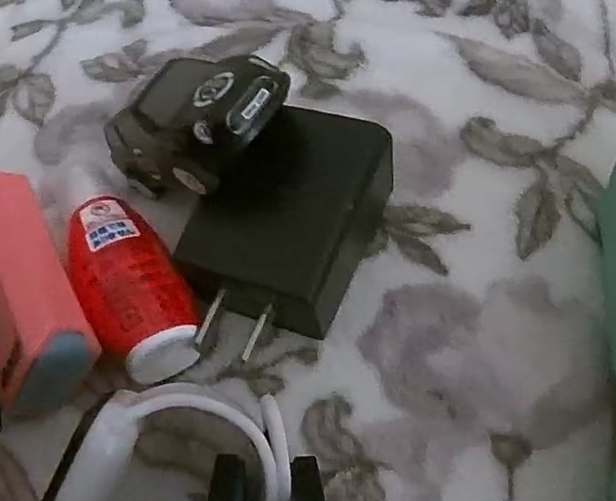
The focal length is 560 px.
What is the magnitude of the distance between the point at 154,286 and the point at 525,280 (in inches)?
3.86

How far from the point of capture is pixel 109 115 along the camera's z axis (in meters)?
0.199

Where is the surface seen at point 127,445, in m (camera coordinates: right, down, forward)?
(-0.040, 0.043, 0.113)

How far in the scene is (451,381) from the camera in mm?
133

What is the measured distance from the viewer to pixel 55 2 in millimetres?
256

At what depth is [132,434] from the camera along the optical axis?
0.376ft

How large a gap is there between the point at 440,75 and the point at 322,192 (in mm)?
85

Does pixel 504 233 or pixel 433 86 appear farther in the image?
pixel 433 86

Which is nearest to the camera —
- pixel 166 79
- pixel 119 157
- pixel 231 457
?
pixel 231 457

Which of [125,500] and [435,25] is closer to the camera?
[125,500]

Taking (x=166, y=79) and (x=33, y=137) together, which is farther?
(x=33, y=137)

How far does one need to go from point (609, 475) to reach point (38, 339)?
14.1 centimetres

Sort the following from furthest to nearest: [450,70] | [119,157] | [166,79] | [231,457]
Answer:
1. [450,70]
2. [119,157]
3. [166,79]
4. [231,457]

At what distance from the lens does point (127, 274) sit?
5.37 inches

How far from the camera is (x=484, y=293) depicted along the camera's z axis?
0.145m

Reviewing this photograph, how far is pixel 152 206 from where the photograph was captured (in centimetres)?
17.0

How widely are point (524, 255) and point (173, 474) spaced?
11.0cm

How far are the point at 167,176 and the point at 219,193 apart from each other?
0.78 inches

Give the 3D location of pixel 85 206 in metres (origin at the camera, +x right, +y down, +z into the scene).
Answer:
(-0.063, -0.014, 0.151)

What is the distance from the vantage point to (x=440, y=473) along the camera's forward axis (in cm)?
12.1

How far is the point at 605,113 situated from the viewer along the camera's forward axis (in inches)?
6.85

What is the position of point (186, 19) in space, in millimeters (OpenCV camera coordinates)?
(-49, -100, 222)

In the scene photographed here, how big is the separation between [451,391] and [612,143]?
0.105 meters
